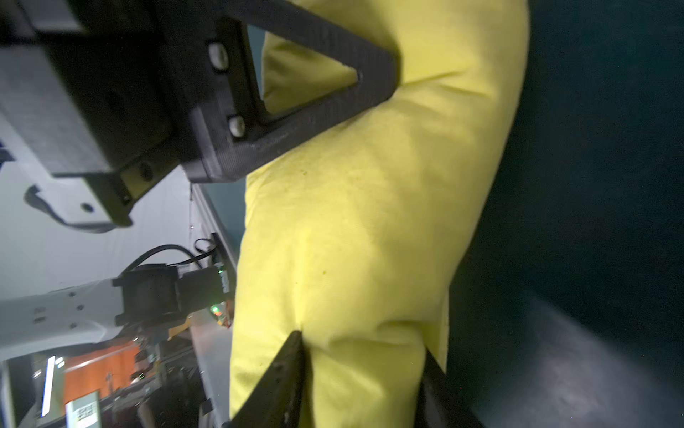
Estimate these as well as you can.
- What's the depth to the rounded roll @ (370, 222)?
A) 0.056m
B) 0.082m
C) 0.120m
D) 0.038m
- B
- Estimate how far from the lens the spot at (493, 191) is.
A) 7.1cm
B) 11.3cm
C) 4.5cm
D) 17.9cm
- B
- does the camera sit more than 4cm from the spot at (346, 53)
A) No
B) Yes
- B
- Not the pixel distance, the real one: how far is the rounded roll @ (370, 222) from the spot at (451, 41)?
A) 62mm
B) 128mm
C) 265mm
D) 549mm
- A
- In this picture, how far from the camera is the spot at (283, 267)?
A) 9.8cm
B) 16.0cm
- A
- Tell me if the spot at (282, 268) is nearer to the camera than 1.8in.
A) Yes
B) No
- B
